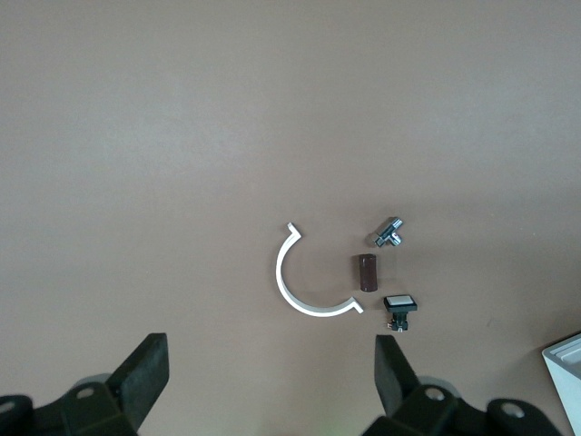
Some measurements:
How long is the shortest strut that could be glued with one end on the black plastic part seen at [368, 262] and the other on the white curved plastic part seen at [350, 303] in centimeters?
2.0
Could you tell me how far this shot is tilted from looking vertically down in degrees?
8
